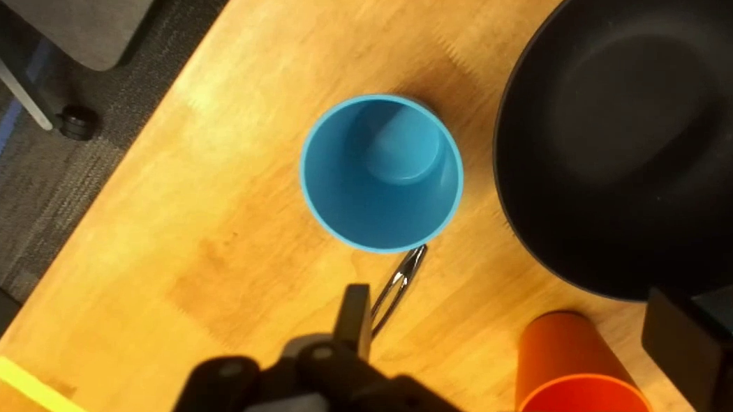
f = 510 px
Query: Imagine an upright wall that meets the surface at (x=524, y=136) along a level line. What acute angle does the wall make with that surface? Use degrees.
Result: 28
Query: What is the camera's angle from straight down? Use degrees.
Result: 22
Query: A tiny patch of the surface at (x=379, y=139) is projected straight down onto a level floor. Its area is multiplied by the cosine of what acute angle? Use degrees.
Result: 3
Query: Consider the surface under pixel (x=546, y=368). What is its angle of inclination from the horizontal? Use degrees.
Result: 81
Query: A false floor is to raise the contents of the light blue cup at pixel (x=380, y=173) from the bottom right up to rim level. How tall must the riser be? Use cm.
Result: 8.2
